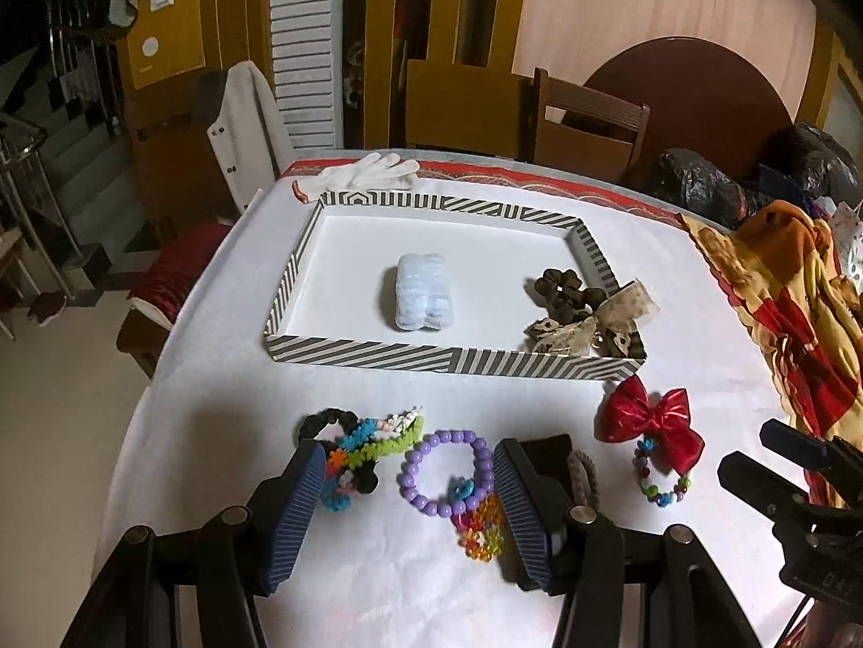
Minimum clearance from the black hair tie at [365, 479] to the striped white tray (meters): 0.078
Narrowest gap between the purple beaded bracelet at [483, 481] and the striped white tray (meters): 0.051
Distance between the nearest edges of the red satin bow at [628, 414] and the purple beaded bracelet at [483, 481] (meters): 0.102
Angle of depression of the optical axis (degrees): 49
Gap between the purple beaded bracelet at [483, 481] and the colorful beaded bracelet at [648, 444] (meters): 0.131
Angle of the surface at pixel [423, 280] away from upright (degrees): 79
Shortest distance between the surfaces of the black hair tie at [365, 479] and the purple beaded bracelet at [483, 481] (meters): 0.016
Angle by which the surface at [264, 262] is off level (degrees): 0
